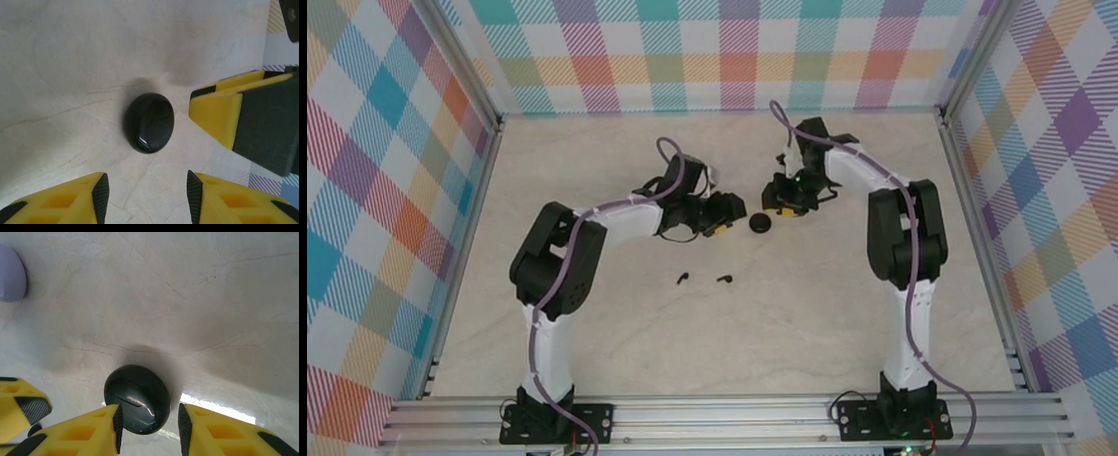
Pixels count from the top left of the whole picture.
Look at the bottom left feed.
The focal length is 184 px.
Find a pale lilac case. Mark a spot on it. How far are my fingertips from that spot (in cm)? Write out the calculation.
Where the fingertips would meet: at (150, 413), depth ≈ 9.3 cm
Pale lilac case: at (9, 278), depth ≈ 15.0 cm
Ahead = object depth - fingertip depth = 15.0 - 9.3 = 5.7 cm
Right of the fingertips ≈ -11.5 cm
Down from the fingertips ≈ -8.9 cm
Distance = √(ahead² + right² + down²) = √(5.7² + (-11.5)² + (-8.9)²) = 15.6 cm
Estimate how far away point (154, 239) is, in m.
0.098
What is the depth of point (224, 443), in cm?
5.6
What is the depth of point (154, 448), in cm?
14.9
